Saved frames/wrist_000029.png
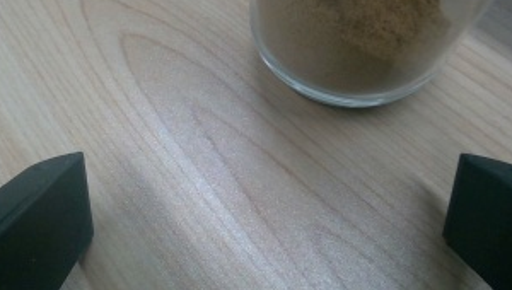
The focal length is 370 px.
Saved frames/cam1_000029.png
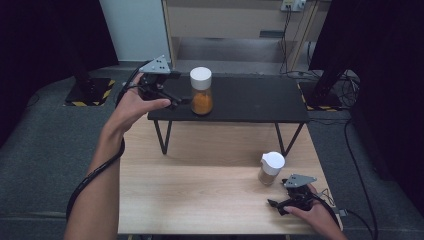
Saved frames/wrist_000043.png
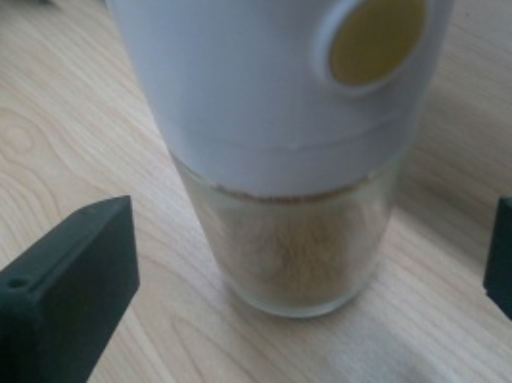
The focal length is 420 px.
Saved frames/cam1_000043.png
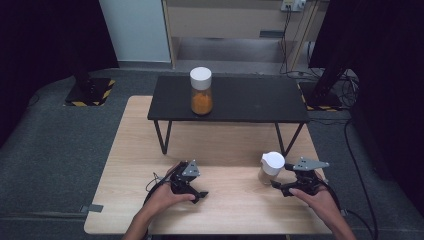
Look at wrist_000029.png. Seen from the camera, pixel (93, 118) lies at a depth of 10.7 centimeters.
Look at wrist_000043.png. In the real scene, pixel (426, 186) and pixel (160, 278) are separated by 10.4 centimeters, point to point.
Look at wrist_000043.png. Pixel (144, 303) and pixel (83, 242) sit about 7.5 centimeters from each other.
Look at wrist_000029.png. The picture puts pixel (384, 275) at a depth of 9.1 centimeters.
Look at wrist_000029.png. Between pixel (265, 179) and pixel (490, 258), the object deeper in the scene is pixel (265, 179).
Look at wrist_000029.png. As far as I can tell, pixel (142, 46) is 12.1 centimeters from the camera.
